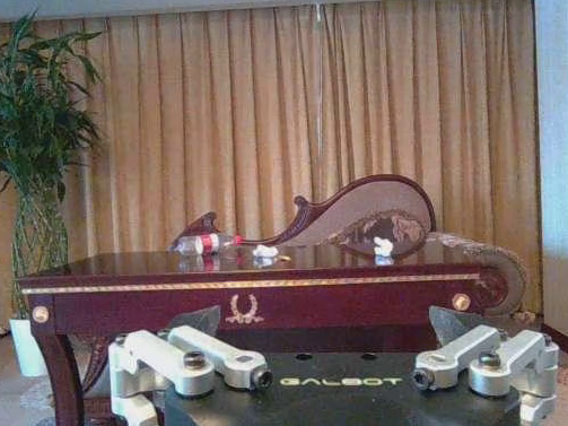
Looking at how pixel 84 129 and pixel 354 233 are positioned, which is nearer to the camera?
pixel 354 233

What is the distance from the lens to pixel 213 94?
10.694ft

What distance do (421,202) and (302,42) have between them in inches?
58.01

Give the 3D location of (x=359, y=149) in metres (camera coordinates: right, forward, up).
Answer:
(0.557, 3.214, 0.463)

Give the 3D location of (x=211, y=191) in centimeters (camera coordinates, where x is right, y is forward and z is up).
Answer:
(-52.8, 328.7, 15.9)

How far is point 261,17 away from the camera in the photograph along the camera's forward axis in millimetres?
3216

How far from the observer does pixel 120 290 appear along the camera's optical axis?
1154 millimetres

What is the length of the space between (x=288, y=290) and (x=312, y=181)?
216.7 centimetres

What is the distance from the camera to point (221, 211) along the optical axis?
328.1 centimetres

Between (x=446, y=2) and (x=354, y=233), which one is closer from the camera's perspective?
(x=354, y=233)

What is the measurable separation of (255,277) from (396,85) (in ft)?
8.22

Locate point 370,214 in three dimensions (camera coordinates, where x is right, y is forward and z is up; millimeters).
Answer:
(514, 2583, -6)

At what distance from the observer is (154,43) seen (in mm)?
3280

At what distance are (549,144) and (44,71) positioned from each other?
3193mm

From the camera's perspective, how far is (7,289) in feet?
11.12

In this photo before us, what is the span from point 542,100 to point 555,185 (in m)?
0.56

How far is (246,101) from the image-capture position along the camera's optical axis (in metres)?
3.24

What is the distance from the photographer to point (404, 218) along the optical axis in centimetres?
240.8

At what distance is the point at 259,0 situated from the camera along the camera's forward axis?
9.997ft

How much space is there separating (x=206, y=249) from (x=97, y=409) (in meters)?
1.00

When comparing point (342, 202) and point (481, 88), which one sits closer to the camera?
point (342, 202)
